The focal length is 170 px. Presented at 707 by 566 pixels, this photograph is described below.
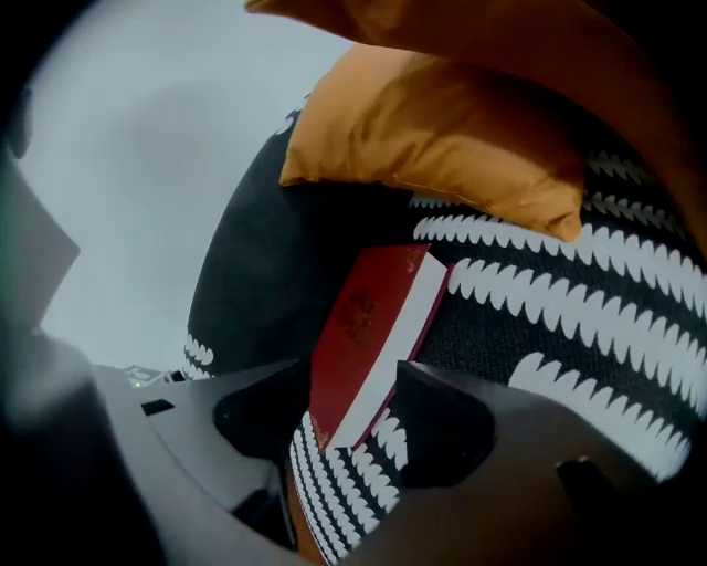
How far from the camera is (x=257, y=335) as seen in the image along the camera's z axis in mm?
267

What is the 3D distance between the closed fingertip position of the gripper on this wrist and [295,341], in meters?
0.214

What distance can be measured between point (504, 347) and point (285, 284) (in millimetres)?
301

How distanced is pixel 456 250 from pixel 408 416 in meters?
0.201

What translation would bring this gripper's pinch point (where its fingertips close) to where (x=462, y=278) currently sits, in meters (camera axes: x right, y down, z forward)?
(0.136, -0.056, 0.076)

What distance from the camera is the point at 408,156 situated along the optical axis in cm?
13.7

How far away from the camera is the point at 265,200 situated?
0.247 meters

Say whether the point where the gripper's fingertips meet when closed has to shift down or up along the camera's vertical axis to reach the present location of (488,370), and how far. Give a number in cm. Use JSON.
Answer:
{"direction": "down", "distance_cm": 3.1}

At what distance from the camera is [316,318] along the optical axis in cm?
29.4

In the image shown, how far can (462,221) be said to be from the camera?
8.17 inches

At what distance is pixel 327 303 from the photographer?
0.976ft

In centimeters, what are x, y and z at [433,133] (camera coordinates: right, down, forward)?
(6.7, -12.7, 10.9)

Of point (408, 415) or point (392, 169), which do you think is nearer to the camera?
point (408, 415)

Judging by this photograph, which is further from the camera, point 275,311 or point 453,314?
point 275,311

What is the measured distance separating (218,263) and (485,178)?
399 millimetres

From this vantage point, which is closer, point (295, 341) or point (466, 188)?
point (466, 188)

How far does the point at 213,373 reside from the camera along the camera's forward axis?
0.256 meters

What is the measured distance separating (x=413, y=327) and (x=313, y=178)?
0.239 meters

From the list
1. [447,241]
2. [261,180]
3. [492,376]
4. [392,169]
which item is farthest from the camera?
[261,180]

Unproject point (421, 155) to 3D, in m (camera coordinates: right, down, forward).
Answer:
(0.062, -0.118, 0.130)

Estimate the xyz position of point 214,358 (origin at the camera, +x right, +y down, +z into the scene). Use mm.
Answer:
(-275, 152, 255)

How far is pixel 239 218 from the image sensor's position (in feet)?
0.831

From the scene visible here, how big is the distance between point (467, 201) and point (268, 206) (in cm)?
28.4

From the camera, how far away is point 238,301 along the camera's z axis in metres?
0.257

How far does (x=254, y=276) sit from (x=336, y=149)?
0.226 m

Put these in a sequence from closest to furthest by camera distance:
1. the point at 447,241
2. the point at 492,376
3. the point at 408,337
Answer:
the point at 492,376
the point at 408,337
the point at 447,241

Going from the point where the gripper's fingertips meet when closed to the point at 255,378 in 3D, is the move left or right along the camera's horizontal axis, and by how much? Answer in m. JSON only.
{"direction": "left", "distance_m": 0.030}
